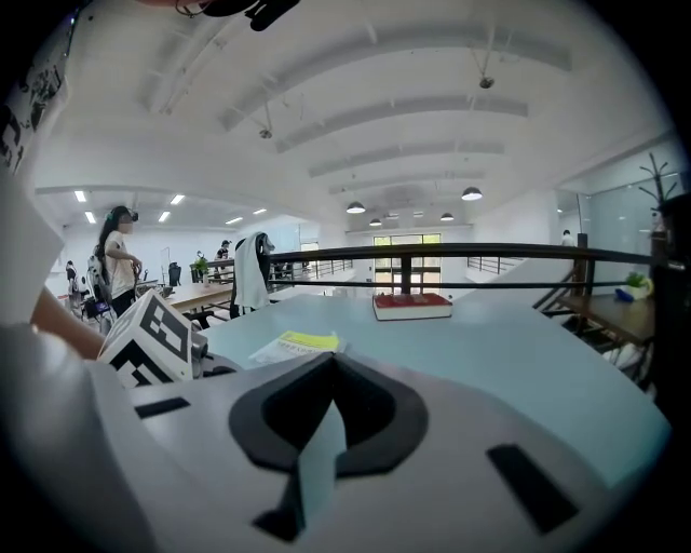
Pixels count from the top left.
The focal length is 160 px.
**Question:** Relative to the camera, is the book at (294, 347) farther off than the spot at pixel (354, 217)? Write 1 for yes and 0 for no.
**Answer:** 0

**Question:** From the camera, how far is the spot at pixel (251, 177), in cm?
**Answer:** 293.9 centimeters

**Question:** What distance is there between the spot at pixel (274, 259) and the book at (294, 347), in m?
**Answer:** 0.879 meters

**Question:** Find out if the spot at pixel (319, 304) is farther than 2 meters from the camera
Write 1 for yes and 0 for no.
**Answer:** 0

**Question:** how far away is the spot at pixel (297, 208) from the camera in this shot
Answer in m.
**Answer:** 4.278 meters

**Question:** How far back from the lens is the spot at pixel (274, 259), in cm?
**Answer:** 112.9 centimeters

